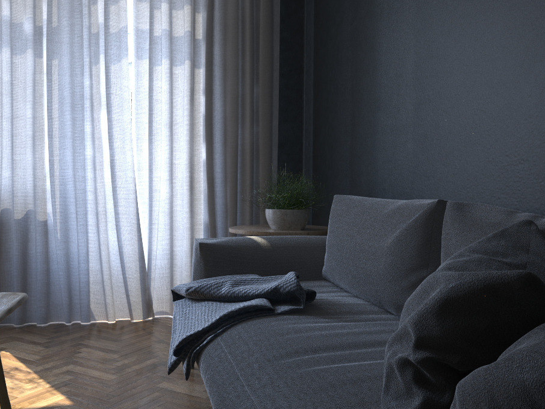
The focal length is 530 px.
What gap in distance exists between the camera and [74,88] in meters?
3.21

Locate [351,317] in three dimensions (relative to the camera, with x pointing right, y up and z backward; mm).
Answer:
(253, -358, -1694)

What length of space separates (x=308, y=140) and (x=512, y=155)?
2.12m

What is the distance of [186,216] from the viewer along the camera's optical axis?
11.3ft

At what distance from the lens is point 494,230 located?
4.13 feet

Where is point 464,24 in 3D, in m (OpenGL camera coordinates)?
(0.70, 0.66, -1.94)

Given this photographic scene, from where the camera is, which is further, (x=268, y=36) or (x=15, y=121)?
(x=268, y=36)

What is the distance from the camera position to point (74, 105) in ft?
10.6

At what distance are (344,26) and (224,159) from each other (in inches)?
44.2

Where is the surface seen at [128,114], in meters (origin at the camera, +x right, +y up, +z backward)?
(-0.89, 0.56, -3.33)

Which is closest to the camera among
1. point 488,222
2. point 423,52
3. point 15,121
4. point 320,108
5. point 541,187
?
point 488,222

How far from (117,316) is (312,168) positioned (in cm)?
158

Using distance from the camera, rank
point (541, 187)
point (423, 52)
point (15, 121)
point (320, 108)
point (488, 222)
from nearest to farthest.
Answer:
point (488, 222)
point (541, 187)
point (423, 52)
point (15, 121)
point (320, 108)

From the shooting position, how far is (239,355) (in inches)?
56.1

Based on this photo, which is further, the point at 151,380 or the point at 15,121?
the point at 15,121

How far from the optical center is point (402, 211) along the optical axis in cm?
172

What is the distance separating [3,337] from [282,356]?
87.2 inches

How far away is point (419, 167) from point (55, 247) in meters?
2.22

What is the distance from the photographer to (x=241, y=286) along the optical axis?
1914 millimetres

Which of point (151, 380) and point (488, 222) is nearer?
point (488, 222)

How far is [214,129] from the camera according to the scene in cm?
343

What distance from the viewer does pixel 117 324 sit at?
3.23 m

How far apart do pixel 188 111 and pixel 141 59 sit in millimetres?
417
